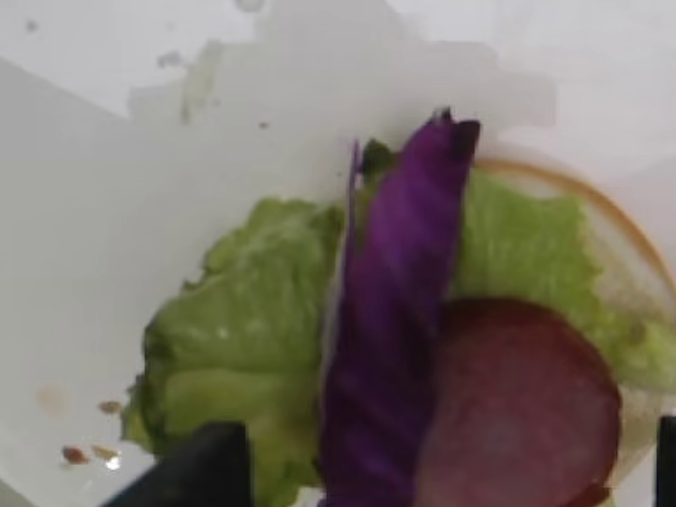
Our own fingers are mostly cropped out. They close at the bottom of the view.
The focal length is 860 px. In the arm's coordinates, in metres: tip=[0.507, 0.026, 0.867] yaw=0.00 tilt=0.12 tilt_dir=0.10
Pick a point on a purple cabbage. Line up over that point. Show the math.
Purple cabbage: at (398, 262)
Where the gripper would land: (423, 353)
Offset right in the image ≈ -0.004 m
Offset up in the image ≈ 0.017 m
Image right, in the arm's axes = (cos(yaw), sin(yaw)) = (cos(0.00), sin(0.00)) = (1.000, 0.000)
Image up, in the arm's axes = (-sin(yaw), cos(yaw)) = (0.000, 1.000)
Move = offset right × image right + offset up × image up = -0.004 × (1.000, 0.000) + 0.017 × (0.000, 1.000) = (-0.004, 0.017) m
Target = tip + move = (0.507, 0.026) + (-0.004, 0.017) = (0.503, 0.043) m
Length of the move = √((-0.004)² + 0.017²) = 0.017 m
Lined up already (within 0.02 m)? 0.017 < 0.02, so yes
